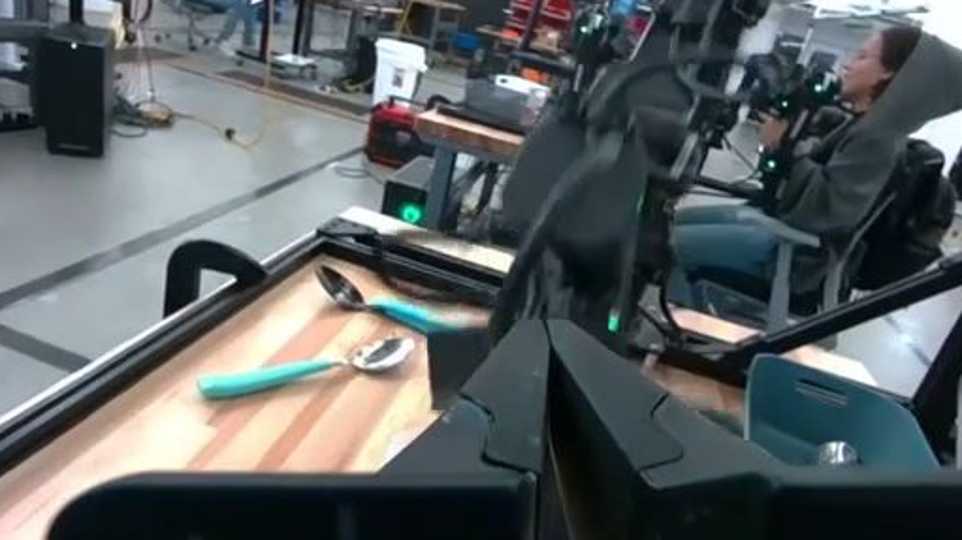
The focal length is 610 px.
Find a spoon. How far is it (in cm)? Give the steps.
Position in the image: (381, 356)
Opposite edges: (201, 392), (413, 349)
Apparent size = sqrt((413 - 201)^2 + (392 - 349)^2) = 216 px
Real size ≈ 19.3 cm
Depth = focal length * real size / apparent size = 610 * 19.3 / 216 = 54.5 cm
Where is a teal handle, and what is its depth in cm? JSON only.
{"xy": [221, 386], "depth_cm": 47.8}
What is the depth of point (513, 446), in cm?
6.2
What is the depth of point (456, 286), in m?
0.741
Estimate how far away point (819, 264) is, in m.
1.733
